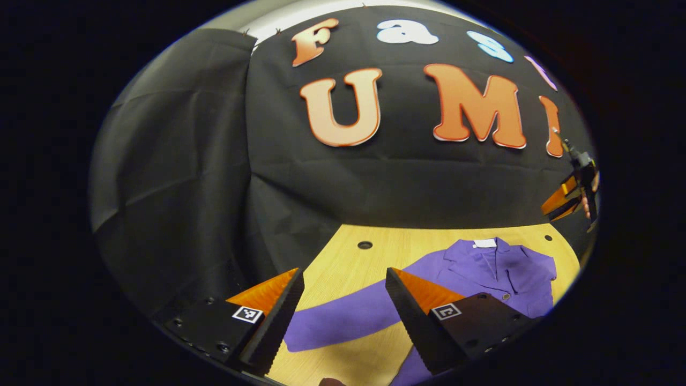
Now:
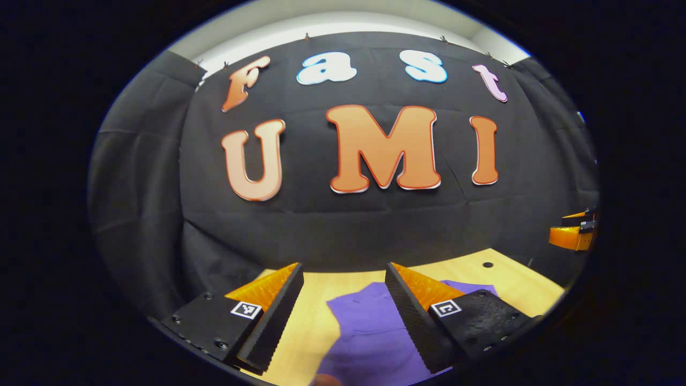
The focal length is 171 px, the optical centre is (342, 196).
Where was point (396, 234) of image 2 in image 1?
[484, 190]
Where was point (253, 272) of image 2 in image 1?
[326, 229]
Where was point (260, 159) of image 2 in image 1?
[353, 104]
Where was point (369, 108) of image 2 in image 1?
[463, 70]
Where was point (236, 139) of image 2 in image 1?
[320, 86]
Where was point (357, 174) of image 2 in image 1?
[459, 124]
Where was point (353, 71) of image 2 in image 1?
[434, 37]
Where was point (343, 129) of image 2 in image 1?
[443, 82]
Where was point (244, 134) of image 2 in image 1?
[331, 81]
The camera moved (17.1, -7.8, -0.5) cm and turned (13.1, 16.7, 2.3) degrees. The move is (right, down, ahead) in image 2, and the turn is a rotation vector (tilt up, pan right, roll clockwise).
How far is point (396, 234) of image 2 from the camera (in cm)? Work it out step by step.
Same point in image 1: (484, 190)
Lens distortion: too large to triangulate
Depth by eye ≈ 60.7 cm
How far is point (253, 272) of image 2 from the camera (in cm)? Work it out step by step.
Same point in image 1: (326, 229)
Lens distortion: too large to triangulate
Depth by eye ≈ 69.5 cm
